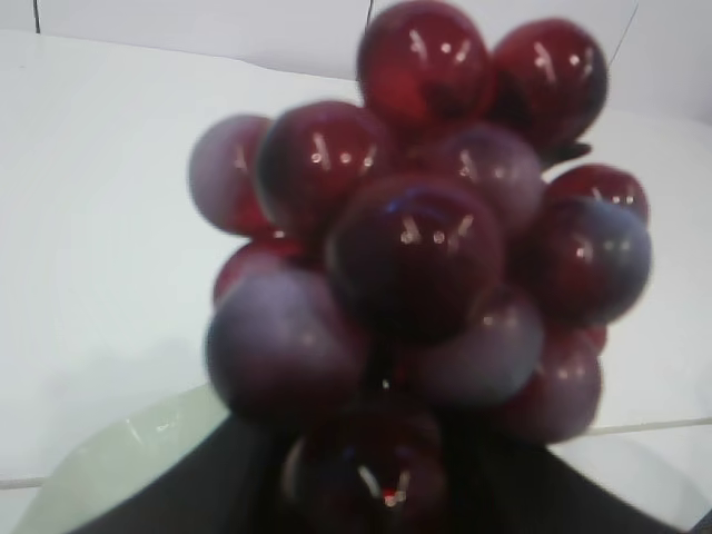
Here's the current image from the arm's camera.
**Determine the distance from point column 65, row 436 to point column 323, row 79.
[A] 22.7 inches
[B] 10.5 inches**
A

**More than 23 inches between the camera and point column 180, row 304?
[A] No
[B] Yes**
A

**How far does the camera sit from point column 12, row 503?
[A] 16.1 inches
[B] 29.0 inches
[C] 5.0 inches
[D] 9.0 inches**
D

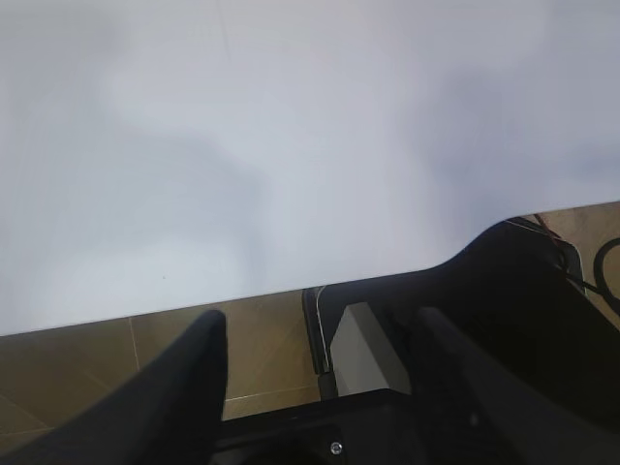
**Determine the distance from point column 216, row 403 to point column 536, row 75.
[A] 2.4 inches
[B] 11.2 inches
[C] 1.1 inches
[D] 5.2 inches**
B

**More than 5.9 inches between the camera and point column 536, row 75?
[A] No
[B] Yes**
B

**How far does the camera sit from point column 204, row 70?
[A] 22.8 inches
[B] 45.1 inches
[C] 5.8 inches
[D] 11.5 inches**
D

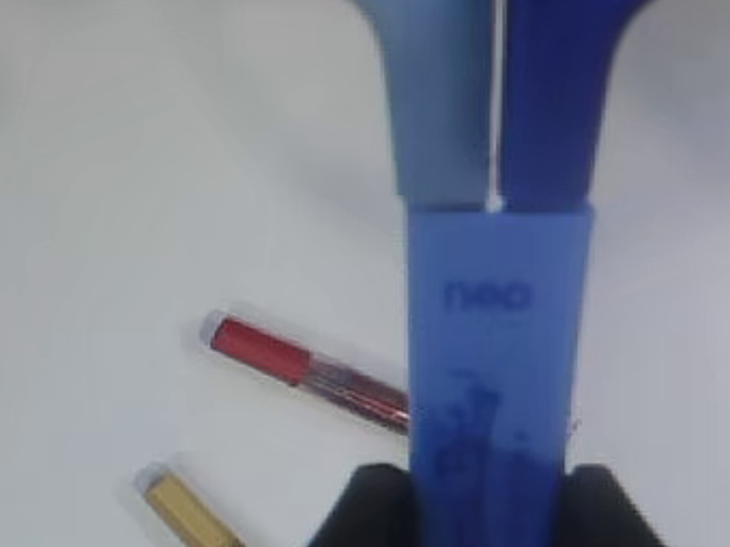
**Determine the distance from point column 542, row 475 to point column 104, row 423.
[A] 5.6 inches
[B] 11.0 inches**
B

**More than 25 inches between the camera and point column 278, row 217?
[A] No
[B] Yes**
A

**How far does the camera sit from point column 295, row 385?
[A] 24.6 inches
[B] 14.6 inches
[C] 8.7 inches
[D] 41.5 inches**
B

